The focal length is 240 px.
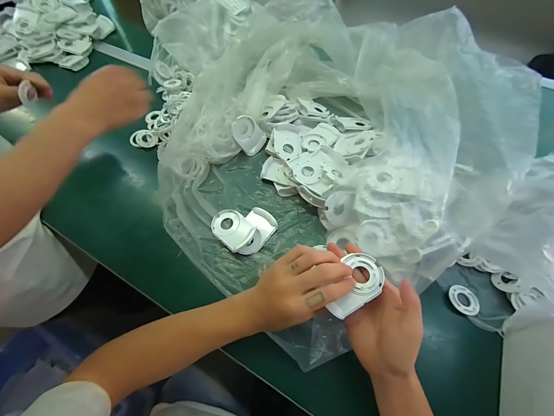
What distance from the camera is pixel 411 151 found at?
1.224ft

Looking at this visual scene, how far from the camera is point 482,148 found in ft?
1.310

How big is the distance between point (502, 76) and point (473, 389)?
2.380 ft

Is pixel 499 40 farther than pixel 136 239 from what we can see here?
Yes

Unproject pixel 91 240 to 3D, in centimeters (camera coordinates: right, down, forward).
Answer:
(-53.4, 9.3, 68.2)

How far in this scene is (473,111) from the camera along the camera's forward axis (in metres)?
0.428

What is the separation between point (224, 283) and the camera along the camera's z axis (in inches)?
15.06

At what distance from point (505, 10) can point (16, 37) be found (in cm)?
263.9

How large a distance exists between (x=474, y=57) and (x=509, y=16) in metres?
1.880

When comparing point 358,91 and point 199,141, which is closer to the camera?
point 199,141

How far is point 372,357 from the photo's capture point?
0.889ft

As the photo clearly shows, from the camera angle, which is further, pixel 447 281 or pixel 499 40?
pixel 499 40

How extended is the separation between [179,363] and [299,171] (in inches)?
13.48

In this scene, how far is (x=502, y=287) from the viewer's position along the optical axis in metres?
0.370

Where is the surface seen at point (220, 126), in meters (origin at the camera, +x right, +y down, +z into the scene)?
(-0.122, -0.175, 0.507)

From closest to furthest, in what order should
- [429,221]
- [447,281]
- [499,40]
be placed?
1. [429,221]
2. [447,281]
3. [499,40]

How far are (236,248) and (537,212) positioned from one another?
0.436m

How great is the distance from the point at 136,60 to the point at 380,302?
1.066m

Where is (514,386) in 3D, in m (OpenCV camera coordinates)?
(0.299, 0.225, 0.298)

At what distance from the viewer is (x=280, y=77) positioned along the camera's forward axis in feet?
1.723

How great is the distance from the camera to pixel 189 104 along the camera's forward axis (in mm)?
489

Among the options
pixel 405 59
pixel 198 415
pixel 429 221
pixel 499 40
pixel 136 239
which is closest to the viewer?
pixel 429 221

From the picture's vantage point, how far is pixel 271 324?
0.286 m
